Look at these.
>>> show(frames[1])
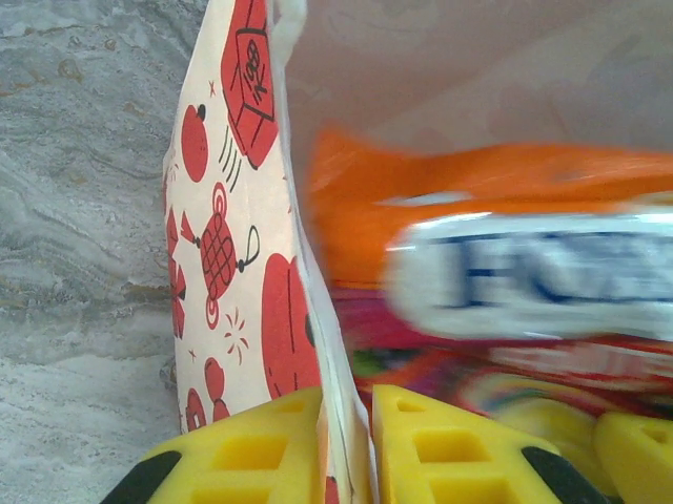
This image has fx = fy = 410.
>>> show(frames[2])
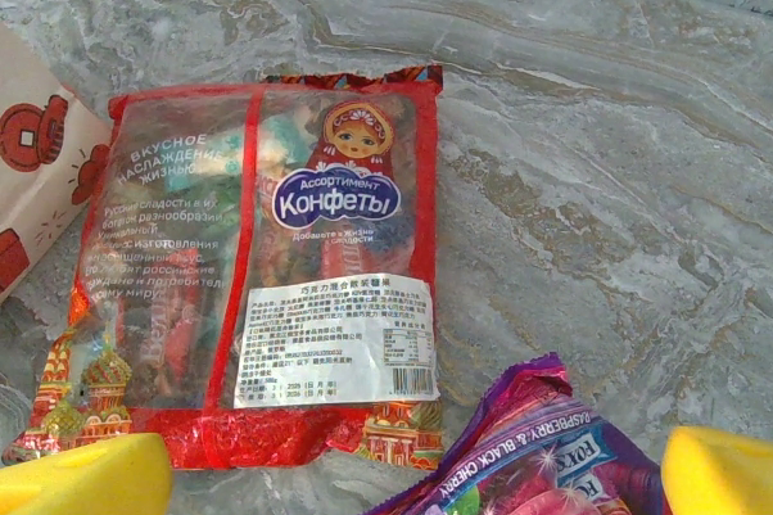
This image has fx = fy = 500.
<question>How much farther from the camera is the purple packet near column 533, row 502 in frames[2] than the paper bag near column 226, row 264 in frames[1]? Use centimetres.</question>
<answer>3.5 cm</answer>
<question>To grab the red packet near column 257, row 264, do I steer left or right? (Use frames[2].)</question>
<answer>Left</answer>
